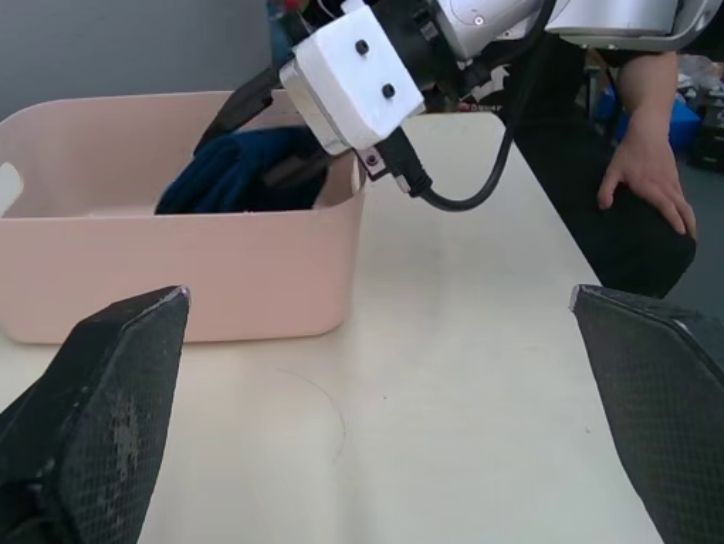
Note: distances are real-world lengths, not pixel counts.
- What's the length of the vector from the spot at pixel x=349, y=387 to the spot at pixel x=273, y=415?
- 4.4 centimetres
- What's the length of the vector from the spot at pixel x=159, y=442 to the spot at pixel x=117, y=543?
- 1.9 centimetres
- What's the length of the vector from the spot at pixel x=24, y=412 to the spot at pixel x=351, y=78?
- 17.9 centimetres
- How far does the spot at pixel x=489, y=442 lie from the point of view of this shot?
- 27.9 centimetres
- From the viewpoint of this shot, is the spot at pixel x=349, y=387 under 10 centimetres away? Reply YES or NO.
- NO
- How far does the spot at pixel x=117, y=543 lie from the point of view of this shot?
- 6.8 centimetres
